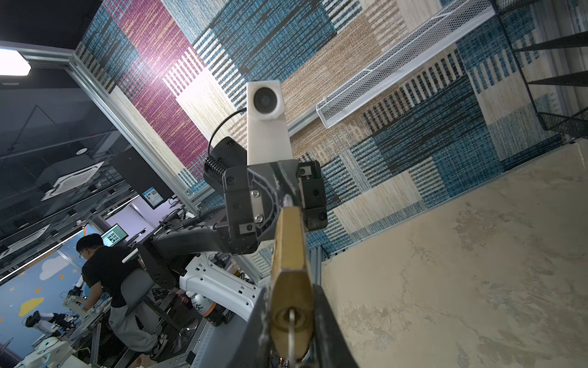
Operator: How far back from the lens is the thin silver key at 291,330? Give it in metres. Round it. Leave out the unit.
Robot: 0.07
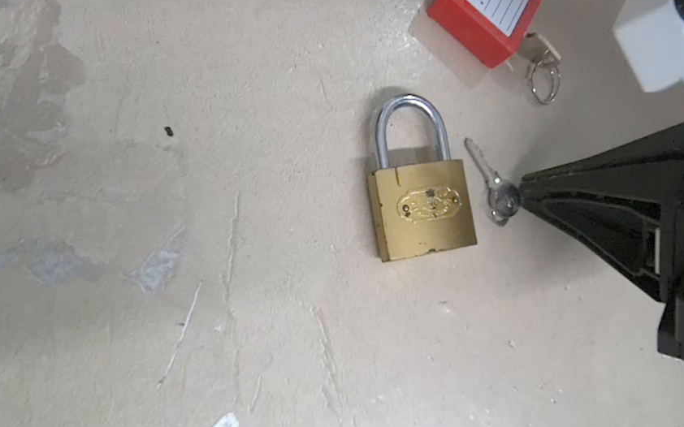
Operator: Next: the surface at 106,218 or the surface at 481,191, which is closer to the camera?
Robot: surface at 106,218
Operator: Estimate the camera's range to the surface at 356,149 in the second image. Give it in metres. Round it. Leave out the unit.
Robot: 0.26
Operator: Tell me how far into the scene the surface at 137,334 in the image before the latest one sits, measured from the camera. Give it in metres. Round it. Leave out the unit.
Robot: 2.23
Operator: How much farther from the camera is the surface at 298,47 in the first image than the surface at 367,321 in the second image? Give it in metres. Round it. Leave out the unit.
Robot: 0.28
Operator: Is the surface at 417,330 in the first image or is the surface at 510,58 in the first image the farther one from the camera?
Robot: surface at 510,58 in the first image
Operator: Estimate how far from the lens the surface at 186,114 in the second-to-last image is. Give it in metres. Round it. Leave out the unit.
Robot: 0.64
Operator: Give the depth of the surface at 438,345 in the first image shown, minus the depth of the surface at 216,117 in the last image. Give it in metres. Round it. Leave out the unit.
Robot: 0.11
